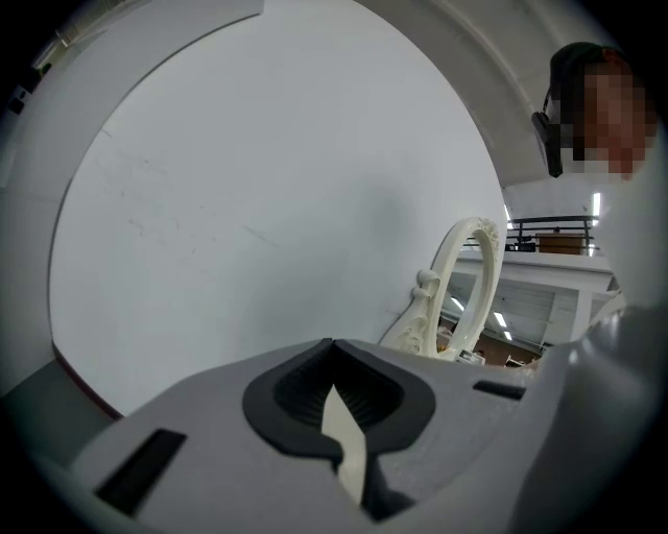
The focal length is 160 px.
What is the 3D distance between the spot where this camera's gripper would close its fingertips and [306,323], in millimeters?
274

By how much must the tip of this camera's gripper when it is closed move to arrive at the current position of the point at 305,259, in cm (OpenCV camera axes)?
(-7.3, -6.5, 23.6)

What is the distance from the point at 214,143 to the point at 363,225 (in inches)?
16.29

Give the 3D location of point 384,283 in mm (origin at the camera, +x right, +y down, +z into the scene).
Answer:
(139, 53, 425)

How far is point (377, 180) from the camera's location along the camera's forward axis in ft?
1.283

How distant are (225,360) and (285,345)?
0.501 feet

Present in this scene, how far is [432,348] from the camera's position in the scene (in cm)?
46.6

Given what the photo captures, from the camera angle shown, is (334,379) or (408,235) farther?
(408,235)

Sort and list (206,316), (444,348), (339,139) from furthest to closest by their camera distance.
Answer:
(444,348), (339,139), (206,316)

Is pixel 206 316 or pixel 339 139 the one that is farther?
pixel 339 139

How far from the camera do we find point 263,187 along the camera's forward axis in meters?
0.302

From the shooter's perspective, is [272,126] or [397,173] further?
[397,173]

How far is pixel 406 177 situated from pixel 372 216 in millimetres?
191

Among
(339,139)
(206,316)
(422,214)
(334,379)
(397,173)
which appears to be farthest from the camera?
(422,214)

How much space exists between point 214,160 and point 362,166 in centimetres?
36.0

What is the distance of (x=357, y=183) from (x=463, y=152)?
2.312ft

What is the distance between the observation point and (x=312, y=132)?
32.3 cm

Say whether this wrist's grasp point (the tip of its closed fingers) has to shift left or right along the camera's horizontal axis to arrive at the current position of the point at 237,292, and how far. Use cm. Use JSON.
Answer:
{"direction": "left", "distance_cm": 21.5}

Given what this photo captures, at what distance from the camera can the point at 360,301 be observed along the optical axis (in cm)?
40.3

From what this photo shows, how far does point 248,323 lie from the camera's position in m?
0.313

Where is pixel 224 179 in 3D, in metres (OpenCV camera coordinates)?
(-0.235, -0.181, 0.273)

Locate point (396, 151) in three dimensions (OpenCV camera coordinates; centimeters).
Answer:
(18.9, -34.8, 40.7)

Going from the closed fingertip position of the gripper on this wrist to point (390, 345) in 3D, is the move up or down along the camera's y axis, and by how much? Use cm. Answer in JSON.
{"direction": "down", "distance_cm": 18.1}

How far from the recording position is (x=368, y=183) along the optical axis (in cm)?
38.3

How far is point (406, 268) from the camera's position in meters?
0.450

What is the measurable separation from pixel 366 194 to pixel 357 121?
233 millimetres

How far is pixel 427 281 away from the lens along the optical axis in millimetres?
446
